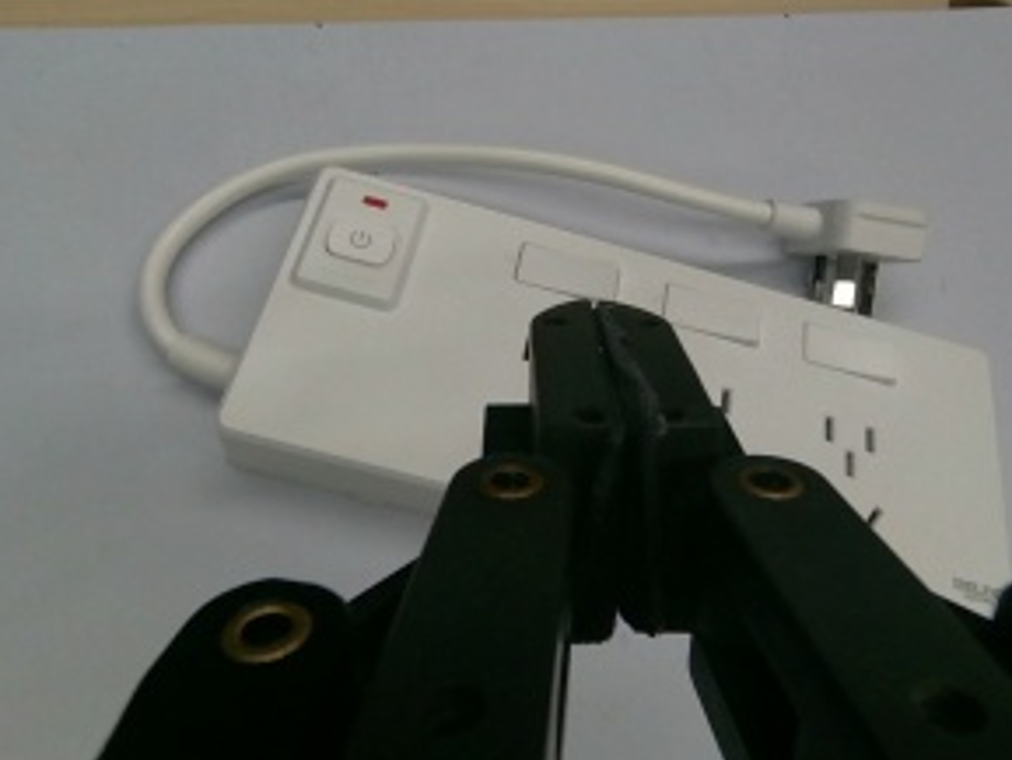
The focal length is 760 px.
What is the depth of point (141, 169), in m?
0.235
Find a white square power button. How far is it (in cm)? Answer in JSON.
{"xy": [355, 260], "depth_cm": 20.5}
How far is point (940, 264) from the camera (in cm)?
28.3
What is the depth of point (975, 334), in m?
0.271
